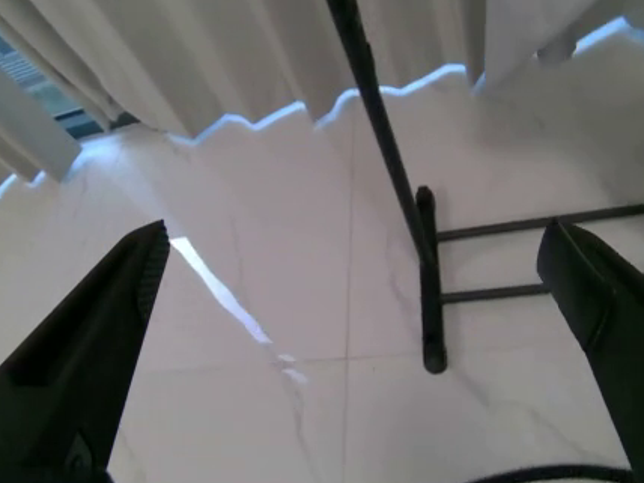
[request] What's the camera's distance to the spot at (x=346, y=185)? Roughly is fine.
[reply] ~118 centimetres.
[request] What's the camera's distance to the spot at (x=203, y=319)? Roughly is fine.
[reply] ~109 centimetres.
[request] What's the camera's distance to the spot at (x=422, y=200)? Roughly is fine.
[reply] ~104 centimetres.
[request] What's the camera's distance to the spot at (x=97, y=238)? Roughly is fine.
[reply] ~137 centimetres.
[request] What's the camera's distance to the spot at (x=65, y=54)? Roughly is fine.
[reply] ~136 centimetres.
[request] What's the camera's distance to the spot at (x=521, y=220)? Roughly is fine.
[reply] ~98 centimetres.
